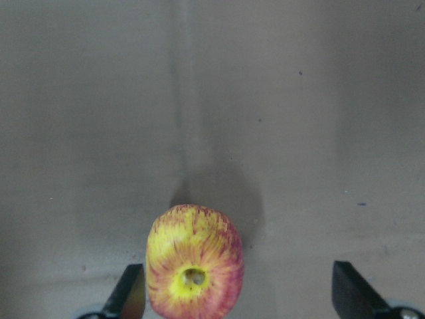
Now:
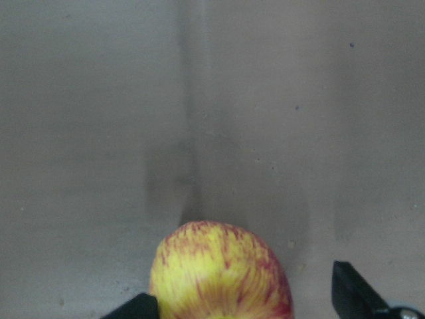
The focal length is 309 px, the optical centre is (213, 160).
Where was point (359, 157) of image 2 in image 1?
[305, 156]
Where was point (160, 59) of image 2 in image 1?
[155, 82]
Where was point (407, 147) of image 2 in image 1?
[340, 148]
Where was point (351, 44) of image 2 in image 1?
[300, 71]
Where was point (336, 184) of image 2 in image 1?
[288, 176]
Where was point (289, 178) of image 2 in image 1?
[254, 172]
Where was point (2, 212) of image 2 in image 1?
[35, 201]
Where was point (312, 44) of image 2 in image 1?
[271, 71]
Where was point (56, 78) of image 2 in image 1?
[75, 96]
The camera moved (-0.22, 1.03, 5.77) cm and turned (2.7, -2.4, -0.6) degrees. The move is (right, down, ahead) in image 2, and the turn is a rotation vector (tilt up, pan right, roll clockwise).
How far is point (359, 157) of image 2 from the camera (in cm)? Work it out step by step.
Same point in image 1: (305, 156)
Lens distortion: small
With the camera's turn undone = (305, 156) rotated by (-2.7, 2.4, 0.6) degrees = (319, 172)
Parallax in x = 319 - 359 = -40 px
Pixels from centre = 319 - 213 = 106 px
Depth = (focal length × move right - pixels from centre × move ahead) / parallax = (309 × (-0.22) - 106 × 5.77) / (-40) = (-67.98 - 611.62) / (-40) = -679.6 / (-40) = 17.0 cm
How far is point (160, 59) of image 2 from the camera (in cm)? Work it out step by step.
Same point in image 1: (155, 82)
Lens distortion: small
With the camera's turn undone = (155, 82) rotated by (-2.7, 2.4, 0.6) degrees = (170, 97)
Parallax in y = 97 - 59 = 38 px
Pixels from centre = 97 - 160 = -63 px
Depth = (focal length × move down - pixels from centre × move ahead) / parallax = (309 × 1.03 - (-63) × 5.77) / 38 = (318.27 - (-363.51)) / 38 = 681.78 / 38 = 17.9 cm
